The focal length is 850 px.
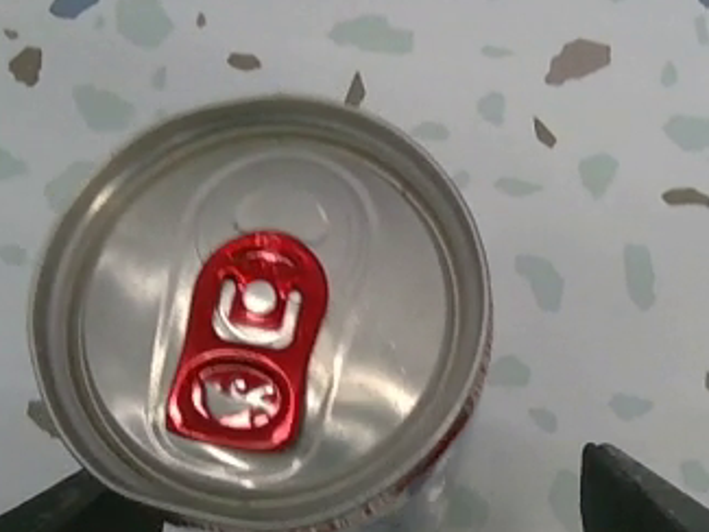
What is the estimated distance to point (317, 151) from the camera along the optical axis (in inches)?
3.99

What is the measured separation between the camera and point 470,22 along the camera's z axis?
0.27 metres

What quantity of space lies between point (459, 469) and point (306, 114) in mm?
137

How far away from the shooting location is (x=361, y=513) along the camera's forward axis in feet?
0.29

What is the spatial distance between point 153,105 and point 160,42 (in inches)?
0.88

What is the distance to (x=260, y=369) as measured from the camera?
0.304 feet

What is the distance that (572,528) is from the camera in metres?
0.21

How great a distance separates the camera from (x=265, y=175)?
0.331ft

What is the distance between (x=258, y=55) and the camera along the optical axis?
268mm

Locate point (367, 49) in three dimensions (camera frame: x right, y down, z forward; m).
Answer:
(0.004, -0.066, 0.266)

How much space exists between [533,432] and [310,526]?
0.14m

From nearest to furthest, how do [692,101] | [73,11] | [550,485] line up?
[550,485]
[692,101]
[73,11]

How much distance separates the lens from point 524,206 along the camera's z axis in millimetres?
242

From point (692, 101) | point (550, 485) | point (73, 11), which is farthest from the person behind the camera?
point (73, 11)

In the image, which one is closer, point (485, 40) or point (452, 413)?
point (452, 413)

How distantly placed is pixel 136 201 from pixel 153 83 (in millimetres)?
176

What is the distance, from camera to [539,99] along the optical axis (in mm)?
254

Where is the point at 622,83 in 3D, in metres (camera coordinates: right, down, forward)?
(0.081, -0.054, 0.254)

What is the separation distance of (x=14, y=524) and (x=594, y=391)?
0.510 feet

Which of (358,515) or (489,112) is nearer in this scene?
(358,515)

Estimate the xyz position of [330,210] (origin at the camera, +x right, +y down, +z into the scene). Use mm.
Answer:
(-3, -6, 99)

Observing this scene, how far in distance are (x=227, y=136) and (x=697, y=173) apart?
17.9cm

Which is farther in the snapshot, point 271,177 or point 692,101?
point 692,101
